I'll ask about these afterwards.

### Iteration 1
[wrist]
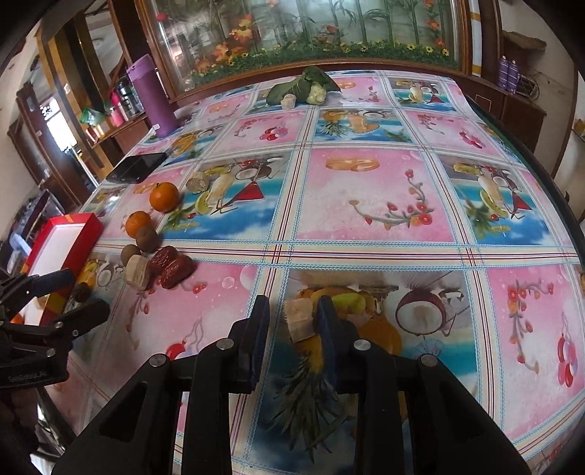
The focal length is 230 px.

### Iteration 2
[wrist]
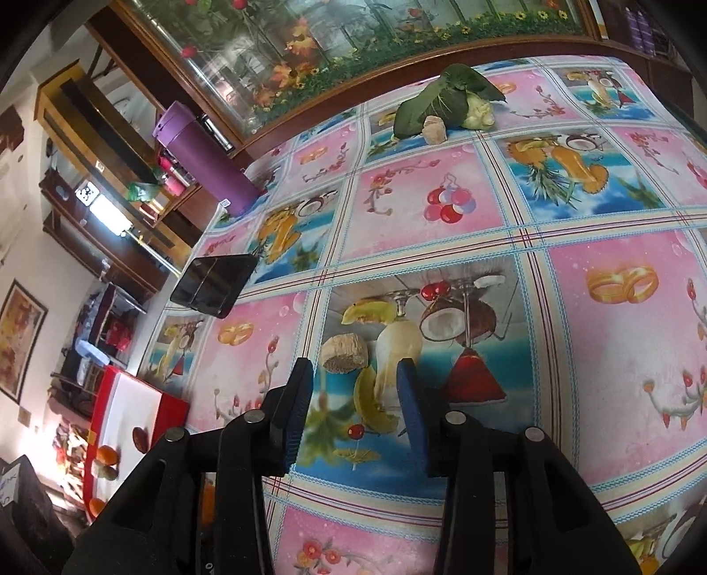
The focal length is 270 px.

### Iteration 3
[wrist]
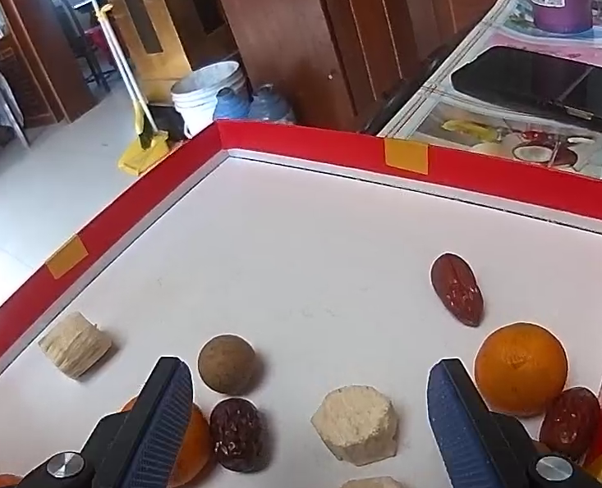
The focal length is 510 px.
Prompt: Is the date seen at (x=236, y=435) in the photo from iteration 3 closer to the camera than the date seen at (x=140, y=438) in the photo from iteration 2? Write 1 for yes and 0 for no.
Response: 1

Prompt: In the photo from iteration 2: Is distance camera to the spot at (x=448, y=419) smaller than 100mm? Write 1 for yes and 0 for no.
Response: 1

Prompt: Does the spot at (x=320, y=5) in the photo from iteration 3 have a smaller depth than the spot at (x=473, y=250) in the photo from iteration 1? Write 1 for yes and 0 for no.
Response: 0

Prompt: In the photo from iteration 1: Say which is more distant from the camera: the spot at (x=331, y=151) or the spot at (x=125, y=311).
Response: The spot at (x=331, y=151)

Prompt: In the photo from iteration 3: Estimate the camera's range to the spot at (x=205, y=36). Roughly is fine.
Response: About 2000mm

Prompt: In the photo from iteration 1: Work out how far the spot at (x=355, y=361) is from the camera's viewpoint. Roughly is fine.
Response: About 71mm

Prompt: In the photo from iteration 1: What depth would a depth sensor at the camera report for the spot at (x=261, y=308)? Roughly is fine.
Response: About 106mm

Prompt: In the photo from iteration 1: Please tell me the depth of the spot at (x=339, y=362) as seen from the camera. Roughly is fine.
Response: About 71mm

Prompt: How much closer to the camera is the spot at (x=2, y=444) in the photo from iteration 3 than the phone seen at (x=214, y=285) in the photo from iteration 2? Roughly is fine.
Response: 88mm

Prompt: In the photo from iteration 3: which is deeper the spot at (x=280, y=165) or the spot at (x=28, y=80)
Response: The spot at (x=28, y=80)

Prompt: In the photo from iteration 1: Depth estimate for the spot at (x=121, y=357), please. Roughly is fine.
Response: About 124mm

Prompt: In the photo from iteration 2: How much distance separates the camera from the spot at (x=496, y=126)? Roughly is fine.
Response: About 215mm

